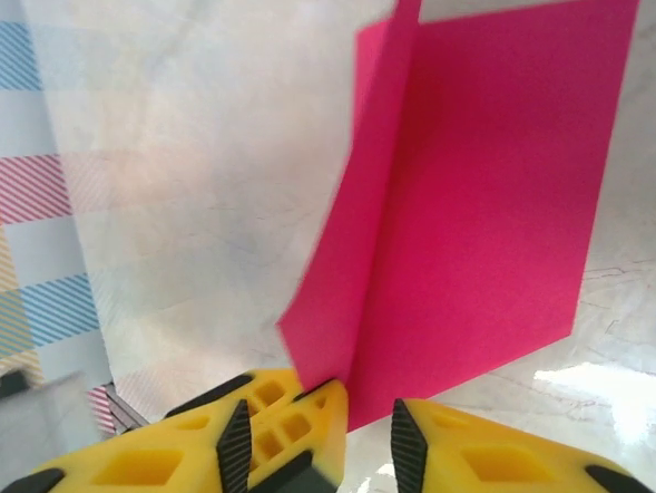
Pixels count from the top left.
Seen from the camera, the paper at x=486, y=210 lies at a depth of 5.9 in.
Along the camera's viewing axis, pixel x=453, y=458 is 2.5 in out.
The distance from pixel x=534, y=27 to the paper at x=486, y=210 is 2.2 in.
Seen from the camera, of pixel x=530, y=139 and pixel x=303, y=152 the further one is pixel x=303, y=152.
